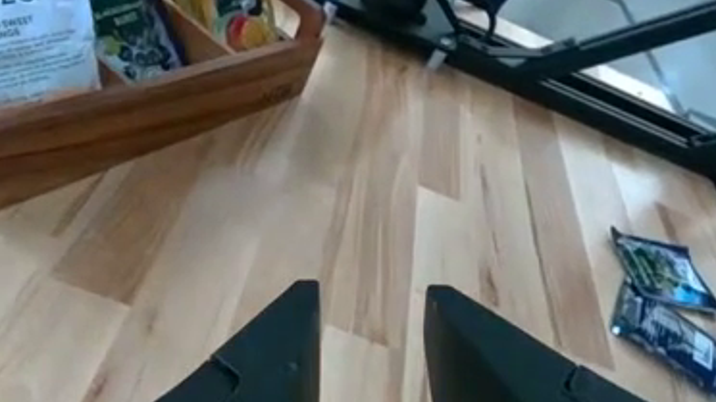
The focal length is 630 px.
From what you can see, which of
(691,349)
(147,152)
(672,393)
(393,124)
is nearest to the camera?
(147,152)

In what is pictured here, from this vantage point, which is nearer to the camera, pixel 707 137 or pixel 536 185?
pixel 536 185

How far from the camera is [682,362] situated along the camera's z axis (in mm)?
391

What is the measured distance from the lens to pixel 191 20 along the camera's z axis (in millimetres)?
379

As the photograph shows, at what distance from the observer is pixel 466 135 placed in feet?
1.671

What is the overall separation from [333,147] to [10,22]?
0.212 meters

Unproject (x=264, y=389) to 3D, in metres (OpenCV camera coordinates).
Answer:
(-0.010, 0.020, 0.066)

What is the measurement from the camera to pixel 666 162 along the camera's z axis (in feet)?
2.062

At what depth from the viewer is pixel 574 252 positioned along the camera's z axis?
443 mm

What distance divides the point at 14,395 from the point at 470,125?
1.293 ft

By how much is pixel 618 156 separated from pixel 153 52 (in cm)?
43.3

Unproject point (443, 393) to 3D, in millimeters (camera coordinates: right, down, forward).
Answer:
(13, 29, 96)

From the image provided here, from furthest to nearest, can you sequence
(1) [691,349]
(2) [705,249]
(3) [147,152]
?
(2) [705,249] → (1) [691,349] → (3) [147,152]

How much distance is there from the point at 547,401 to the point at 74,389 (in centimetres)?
22.0

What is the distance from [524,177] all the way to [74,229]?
13.26 inches

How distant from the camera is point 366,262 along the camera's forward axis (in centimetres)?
35.4

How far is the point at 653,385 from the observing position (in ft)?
1.221

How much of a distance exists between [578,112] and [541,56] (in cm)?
6.5

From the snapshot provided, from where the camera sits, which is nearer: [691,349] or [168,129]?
[168,129]

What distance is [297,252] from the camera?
0.337 meters

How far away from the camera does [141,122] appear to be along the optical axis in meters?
0.325

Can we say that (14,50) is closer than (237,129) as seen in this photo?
Yes

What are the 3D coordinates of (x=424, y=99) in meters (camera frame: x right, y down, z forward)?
(0.055, -0.085, 0.526)
